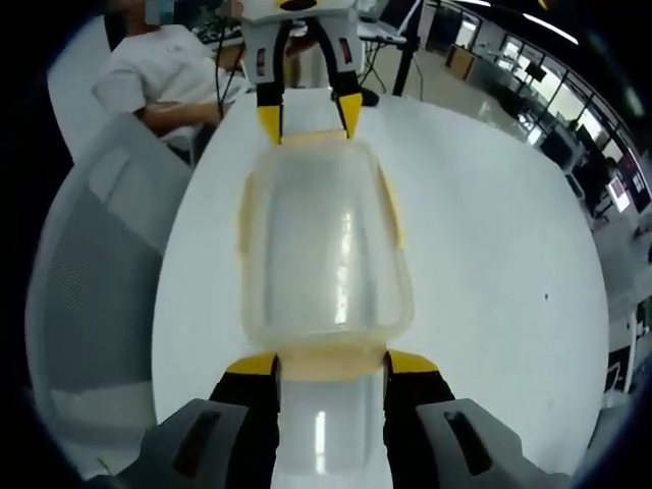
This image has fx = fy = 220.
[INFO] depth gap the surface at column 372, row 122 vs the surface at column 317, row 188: 126 millimeters
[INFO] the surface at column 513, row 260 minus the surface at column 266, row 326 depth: 76 millimeters
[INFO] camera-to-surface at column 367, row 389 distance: 182 millimeters
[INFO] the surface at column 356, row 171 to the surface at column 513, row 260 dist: 284 millimeters
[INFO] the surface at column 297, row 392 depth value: 177 millimeters
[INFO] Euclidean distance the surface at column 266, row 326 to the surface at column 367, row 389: 118 millimeters
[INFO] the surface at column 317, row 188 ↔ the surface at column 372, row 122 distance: 235 millimeters
